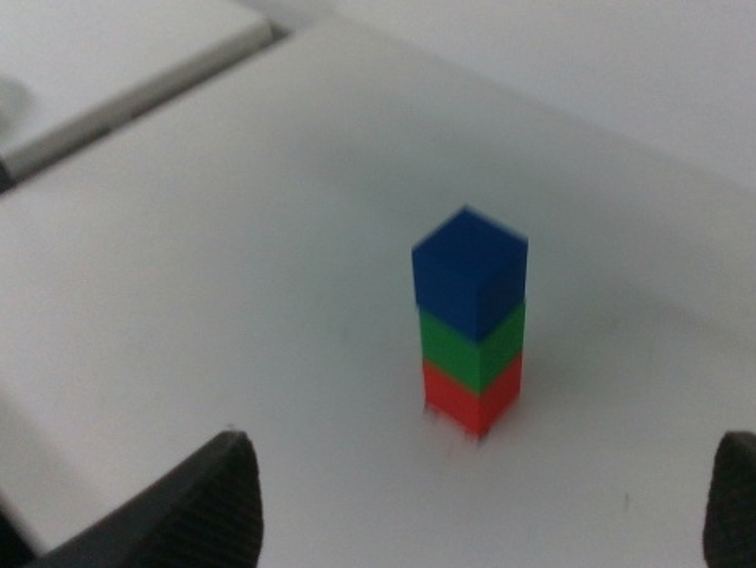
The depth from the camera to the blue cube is 0.42 metres.
